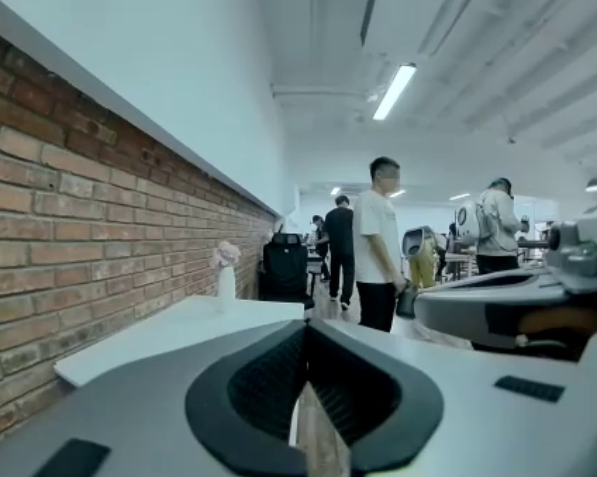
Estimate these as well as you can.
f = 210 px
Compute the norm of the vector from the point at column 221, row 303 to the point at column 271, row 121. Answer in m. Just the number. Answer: 2.063
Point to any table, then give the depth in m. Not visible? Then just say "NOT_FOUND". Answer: column 162, row 338, 0.592 m
